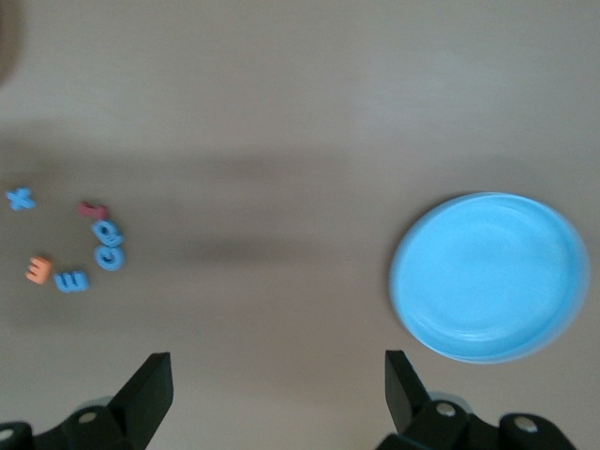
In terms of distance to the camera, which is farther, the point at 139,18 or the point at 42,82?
the point at 42,82

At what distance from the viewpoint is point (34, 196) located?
17.17 inches

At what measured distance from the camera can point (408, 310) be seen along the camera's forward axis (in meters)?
0.410

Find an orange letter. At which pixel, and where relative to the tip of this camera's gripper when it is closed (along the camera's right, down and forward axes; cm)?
(38,268), offset (-32.1, -0.7, 28.9)

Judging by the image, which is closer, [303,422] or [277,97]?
[277,97]

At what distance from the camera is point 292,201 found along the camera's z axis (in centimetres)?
41.1

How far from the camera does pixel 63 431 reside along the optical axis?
0.323 ft

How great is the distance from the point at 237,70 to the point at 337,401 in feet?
1.381

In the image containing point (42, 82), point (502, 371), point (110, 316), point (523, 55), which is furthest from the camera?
point (110, 316)

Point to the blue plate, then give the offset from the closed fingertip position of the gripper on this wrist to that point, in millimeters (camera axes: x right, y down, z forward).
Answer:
[487,278], offset (221, 0, 244)

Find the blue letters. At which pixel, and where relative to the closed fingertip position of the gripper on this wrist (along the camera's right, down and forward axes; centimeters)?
(110,242), offset (-22.1, -4.1, 27.1)

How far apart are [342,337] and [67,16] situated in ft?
1.554

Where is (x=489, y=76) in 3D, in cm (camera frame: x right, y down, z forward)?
(18.8, -15.1, 36.1)

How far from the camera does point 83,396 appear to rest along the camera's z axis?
1.670 feet

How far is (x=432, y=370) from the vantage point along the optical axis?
17.74 inches

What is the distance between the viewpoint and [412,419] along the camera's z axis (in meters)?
0.112

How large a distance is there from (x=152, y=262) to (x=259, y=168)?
0.591 feet

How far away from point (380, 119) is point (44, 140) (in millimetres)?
383

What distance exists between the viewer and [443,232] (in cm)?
39.5

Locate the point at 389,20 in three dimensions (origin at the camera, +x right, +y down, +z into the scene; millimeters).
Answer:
(86, -204, 356)
